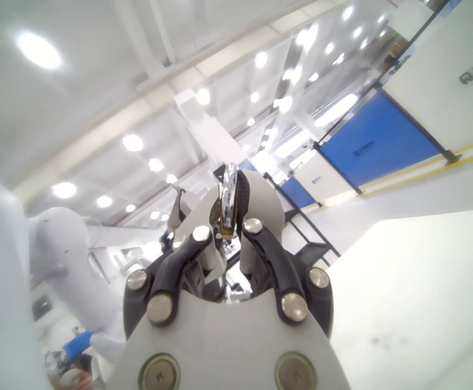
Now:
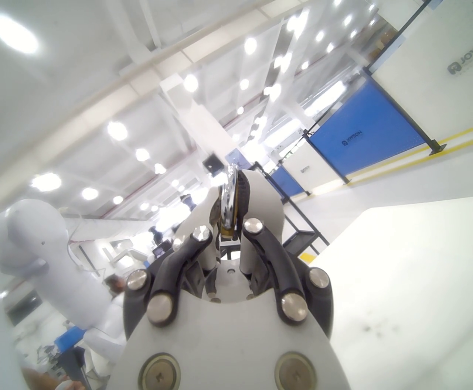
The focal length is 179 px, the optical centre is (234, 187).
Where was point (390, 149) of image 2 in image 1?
[404, 159]
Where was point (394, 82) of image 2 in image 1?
[405, 92]
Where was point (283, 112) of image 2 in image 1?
[294, 123]
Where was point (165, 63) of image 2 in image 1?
[179, 78]
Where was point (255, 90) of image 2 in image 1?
[265, 102]
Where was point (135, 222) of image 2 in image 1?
[146, 231]
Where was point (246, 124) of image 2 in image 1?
[257, 135]
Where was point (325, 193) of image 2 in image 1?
[337, 204]
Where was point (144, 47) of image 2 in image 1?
[159, 63]
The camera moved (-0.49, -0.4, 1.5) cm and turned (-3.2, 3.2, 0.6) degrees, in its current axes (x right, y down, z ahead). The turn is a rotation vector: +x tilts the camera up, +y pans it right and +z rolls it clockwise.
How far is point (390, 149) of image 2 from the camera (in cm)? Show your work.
In image 1: (404, 159)
Lens distortion: too large to triangulate
Depth ~ 216.4 cm
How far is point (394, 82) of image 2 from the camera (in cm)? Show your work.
In image 1: (405, 92)
Lens distortion: too large to triangulate
Depth ~ 165.6 cm
